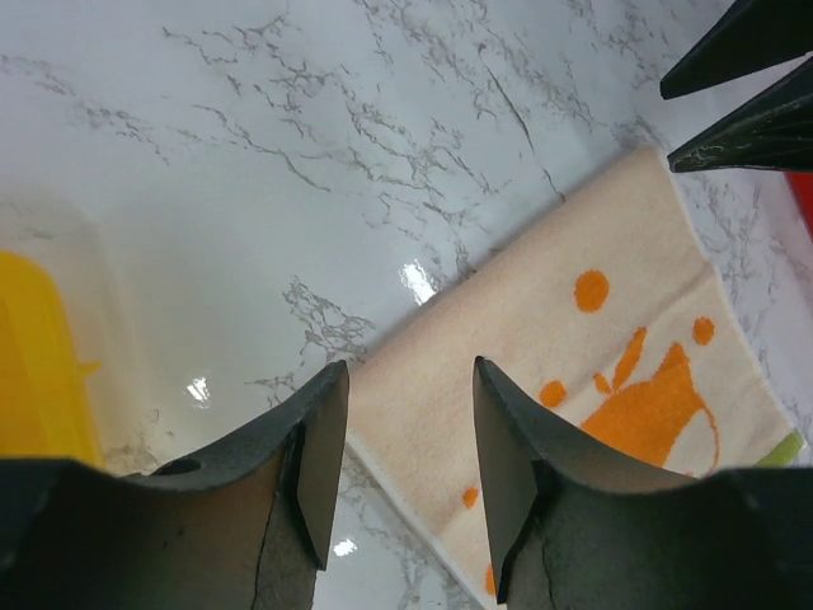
- How far left or right should I steer the arm to line up with the cream towel @ (602, 311)?
- Roughly 117 mm right for the cream towel @ (602, 311).
- In the approach direction, what's the distance between the fingertips and the cream towel @ (602, 311)?
- Around 110 mm to go.
- In 3D, how far are the fingertips from the yellow tray @ (46, 420)?
- Distance is 121 mm.
